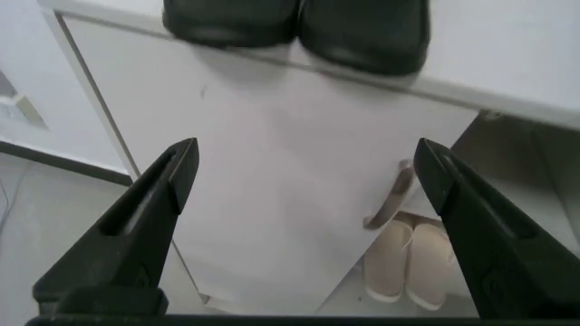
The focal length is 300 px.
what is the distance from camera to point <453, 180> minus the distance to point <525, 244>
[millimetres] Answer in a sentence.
Taking point <525, 244> as the reference, point <453, 180> is farther away by 24mm.
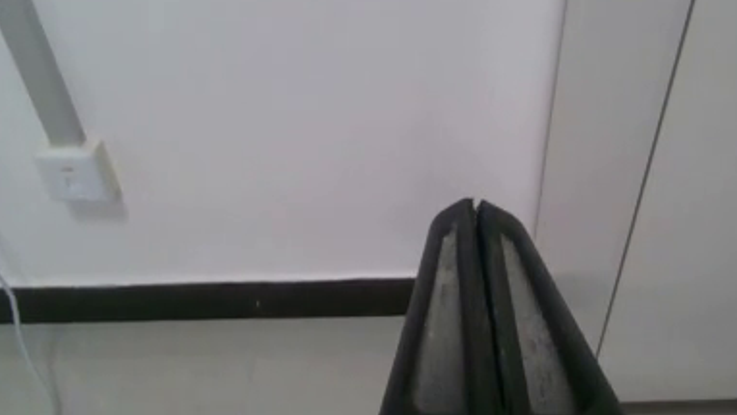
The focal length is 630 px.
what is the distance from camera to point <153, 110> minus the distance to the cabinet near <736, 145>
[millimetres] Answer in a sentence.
Taking the cabinet near <736, 145> as the reference, point <153, 110> is farther away by 262mm.
